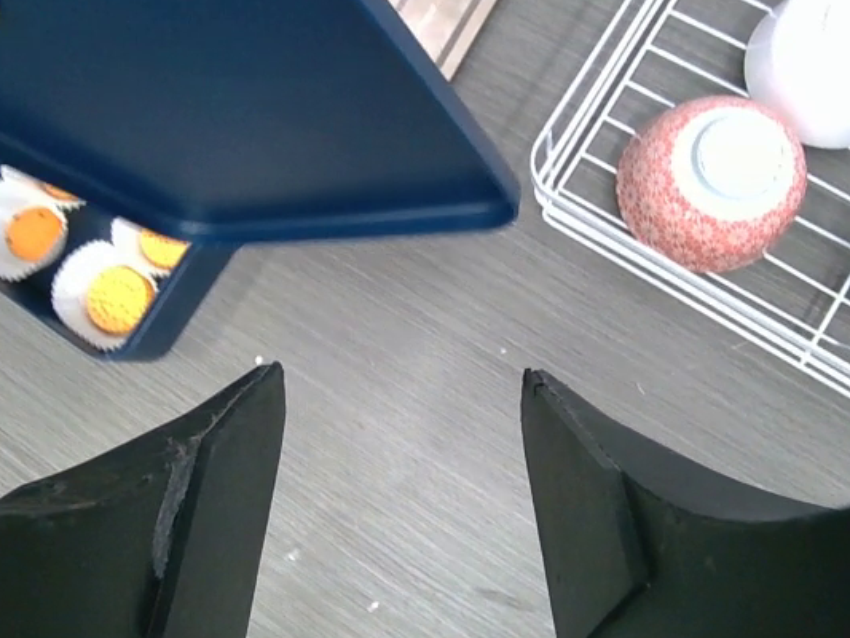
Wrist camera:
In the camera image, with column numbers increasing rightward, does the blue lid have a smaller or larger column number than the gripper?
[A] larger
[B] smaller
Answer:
[B] smaller
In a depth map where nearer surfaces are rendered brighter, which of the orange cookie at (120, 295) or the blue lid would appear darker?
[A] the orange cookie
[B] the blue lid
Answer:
[A] the orange cookie
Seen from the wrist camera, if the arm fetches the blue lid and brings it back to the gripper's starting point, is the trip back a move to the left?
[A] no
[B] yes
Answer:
[A] no
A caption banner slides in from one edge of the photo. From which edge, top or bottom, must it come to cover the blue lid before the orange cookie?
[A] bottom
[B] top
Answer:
[B] top
